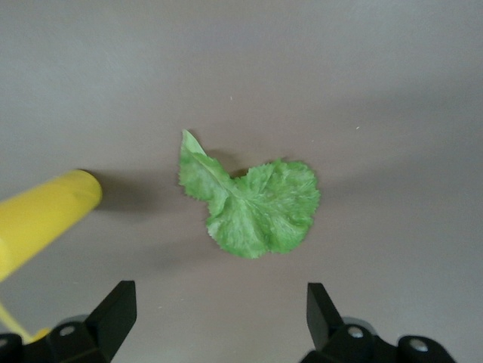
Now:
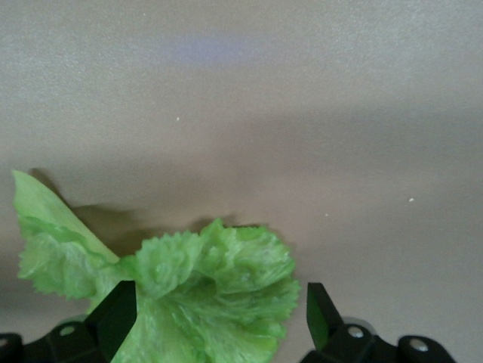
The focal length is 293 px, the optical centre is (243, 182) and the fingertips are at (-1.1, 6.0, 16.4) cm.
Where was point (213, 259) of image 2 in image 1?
[275, 179]
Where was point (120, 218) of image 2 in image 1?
[228, 156]
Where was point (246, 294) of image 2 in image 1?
[292, 197]
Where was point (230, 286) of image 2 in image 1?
[283, 193]
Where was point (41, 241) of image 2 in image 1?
[188, 168]
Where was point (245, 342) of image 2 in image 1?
[291, 225]
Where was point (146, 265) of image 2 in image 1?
[249, 180]
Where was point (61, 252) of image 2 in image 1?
[198, 174]
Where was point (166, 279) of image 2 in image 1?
[255, 188]
